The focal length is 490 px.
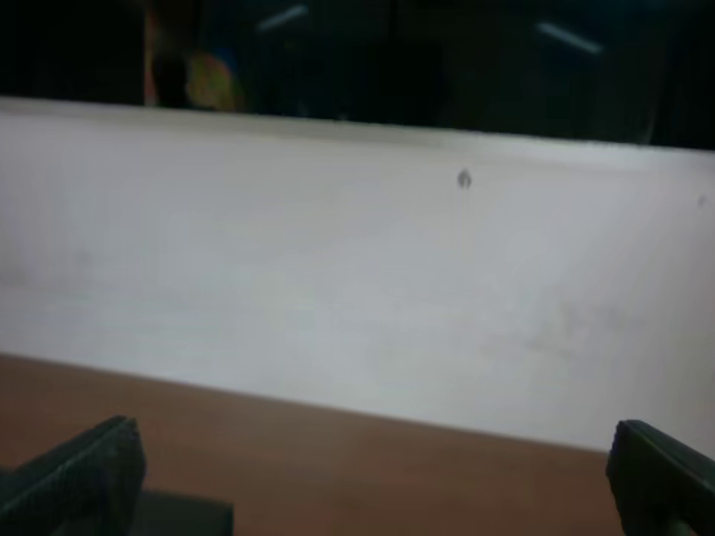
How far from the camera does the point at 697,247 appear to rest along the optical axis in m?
0.561

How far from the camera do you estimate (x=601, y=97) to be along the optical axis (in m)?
0.583

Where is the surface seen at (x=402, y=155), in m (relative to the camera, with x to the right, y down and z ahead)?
(0.058, -0.143, 0.612)

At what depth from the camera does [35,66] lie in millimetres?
724

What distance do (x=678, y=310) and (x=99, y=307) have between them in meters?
0.797

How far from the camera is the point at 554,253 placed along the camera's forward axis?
1.951ft

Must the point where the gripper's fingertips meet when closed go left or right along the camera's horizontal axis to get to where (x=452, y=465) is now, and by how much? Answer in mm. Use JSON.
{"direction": "right", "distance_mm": 110}

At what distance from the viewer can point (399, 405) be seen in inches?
26.29

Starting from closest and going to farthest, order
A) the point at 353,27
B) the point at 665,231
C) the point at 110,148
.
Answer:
the point at 665,231 < the point at 353,27 < the point at 110,148

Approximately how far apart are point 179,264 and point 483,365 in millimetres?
445

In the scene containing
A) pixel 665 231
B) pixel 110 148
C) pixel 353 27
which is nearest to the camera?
pixel 665 231

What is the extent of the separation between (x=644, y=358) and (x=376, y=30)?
1.775 feet

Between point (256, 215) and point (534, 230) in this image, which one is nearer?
point (534, 230)

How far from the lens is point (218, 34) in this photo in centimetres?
66.3

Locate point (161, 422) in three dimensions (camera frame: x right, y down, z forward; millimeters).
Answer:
(-247, 195, 618)

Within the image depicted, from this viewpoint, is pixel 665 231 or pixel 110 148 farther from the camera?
pixel 110 148

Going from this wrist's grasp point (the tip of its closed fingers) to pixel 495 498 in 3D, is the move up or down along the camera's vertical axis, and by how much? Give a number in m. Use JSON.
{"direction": "down", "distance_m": 0.215}

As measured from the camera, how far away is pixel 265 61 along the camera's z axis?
0.657 metres

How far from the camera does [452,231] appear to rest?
615 millimetres

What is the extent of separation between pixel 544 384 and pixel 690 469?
60.0 cm

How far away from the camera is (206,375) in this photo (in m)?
0.719

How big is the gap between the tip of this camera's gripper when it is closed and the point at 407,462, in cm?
51.9

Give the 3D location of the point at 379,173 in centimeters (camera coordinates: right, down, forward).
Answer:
(2.9, -12.1, 62.1)

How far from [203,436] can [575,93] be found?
2.045ft

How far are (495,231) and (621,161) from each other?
0.169m

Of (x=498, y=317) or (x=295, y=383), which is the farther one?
(x=295, y=383)

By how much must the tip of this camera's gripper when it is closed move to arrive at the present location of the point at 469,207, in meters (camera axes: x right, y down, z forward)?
(0.139, -0.111, 0.511)
